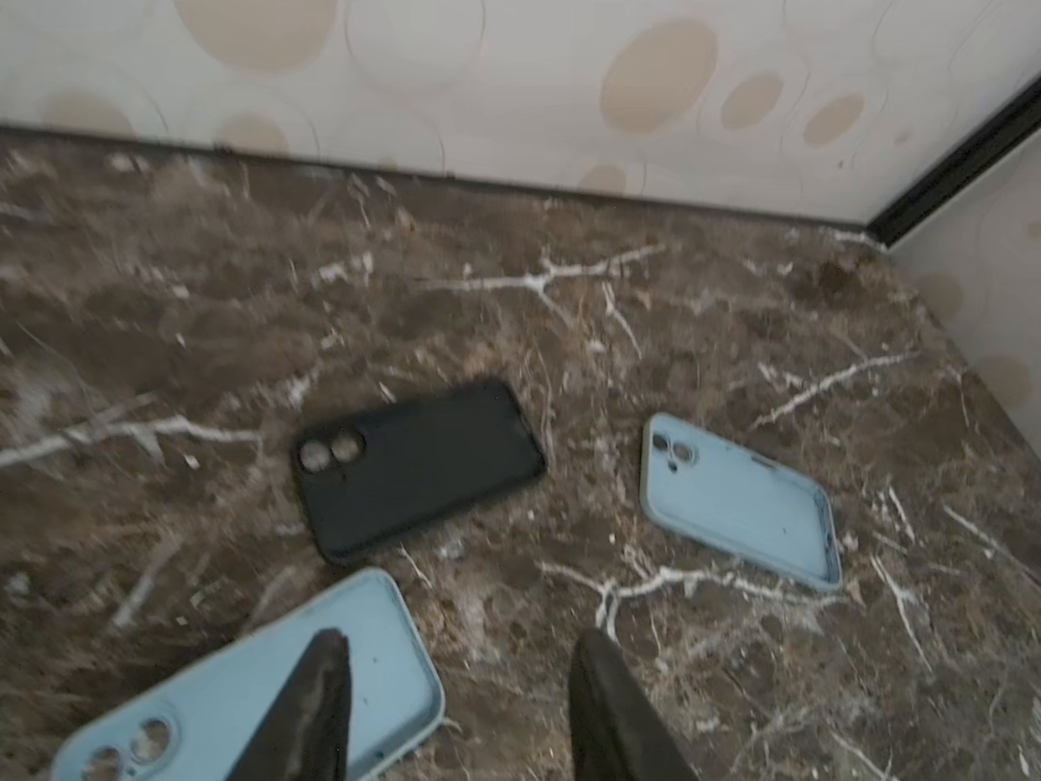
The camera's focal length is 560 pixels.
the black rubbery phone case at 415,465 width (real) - 7.2 cm
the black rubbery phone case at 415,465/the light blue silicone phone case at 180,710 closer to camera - The light blue silicone phone case
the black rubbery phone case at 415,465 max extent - 15.1 cm
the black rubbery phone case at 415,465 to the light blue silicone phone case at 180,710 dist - 15.3 cm
